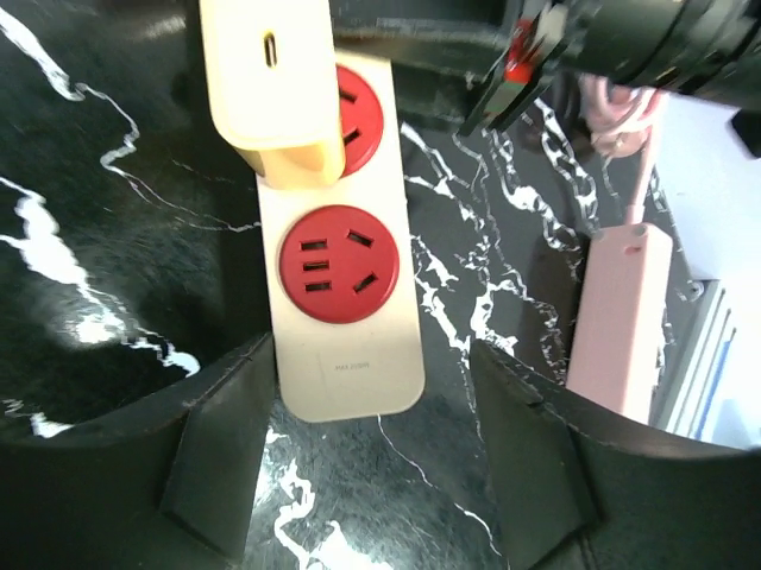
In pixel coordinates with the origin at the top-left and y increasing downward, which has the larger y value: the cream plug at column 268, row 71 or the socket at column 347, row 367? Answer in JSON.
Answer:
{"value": "the socket"}
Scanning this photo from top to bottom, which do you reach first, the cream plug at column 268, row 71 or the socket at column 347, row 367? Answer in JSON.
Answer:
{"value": "the cream plug"}
